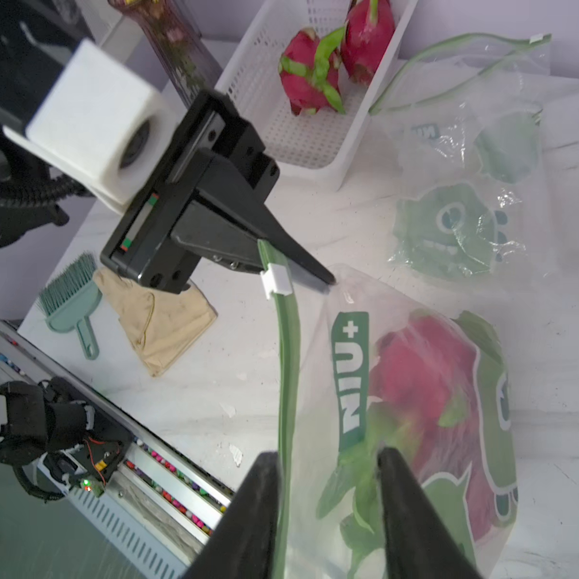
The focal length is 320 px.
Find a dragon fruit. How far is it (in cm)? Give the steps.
Pixel: (309, 61)
Edges: (279, 71), (338, 71)
Apparent size = 338 - 279 = 59 px
Real size ~ 9.4 cm
Depth = focal length * real size / apparent size = 320 * 9.4 / 59 = 51.0 cm
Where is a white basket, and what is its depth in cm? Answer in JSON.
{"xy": [312, 143], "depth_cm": 57.2}
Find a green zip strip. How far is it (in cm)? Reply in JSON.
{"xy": [287, 389], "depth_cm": 11.1}
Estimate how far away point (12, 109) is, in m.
0.083
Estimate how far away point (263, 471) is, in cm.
8.3
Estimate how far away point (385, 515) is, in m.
0.077
